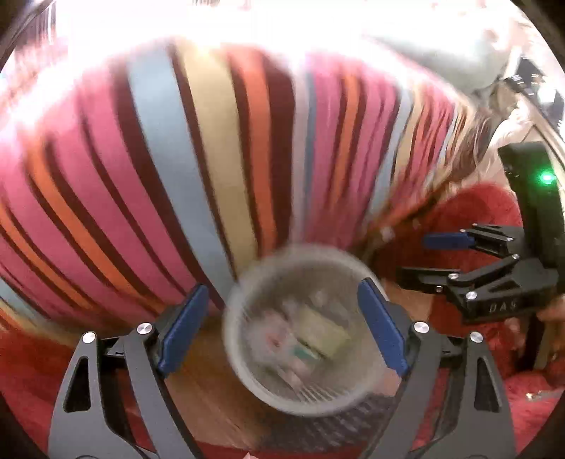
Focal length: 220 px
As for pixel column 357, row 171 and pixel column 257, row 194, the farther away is pixel column 357, row 171.
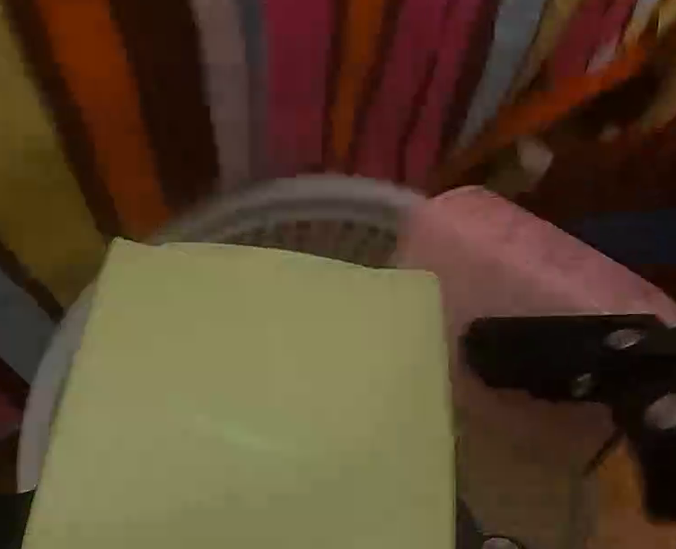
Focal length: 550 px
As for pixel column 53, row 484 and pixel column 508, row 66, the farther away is pixel column 508, row 66.
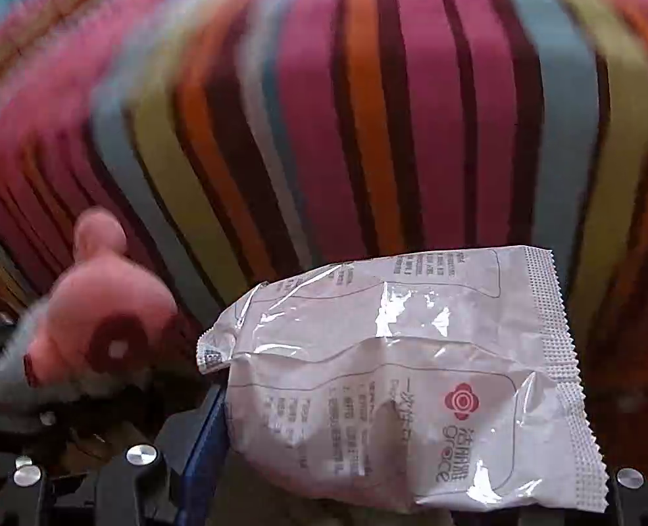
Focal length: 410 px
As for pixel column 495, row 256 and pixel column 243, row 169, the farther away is pixel column 243, row 169.
